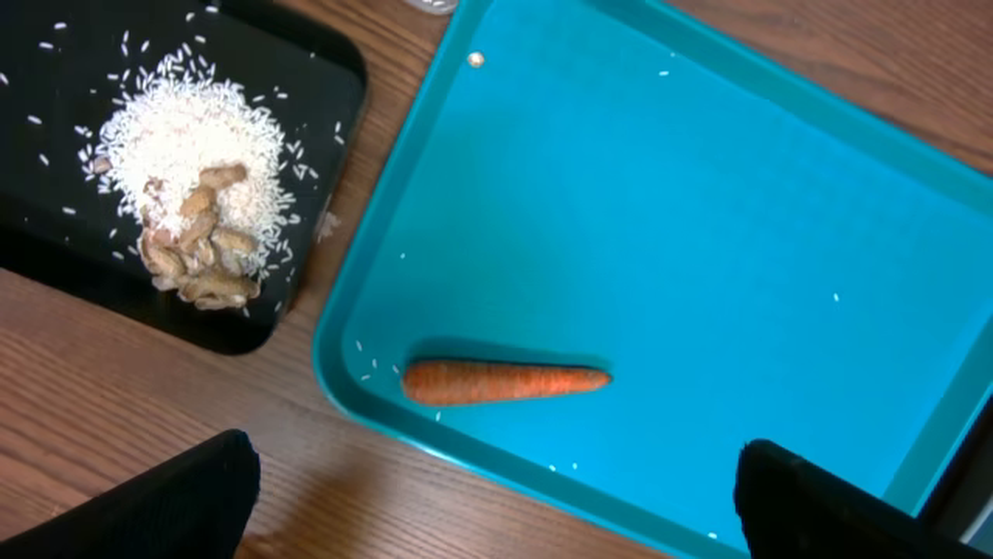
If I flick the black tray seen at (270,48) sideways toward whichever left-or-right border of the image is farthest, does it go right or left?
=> right
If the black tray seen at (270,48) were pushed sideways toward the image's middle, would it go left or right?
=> right
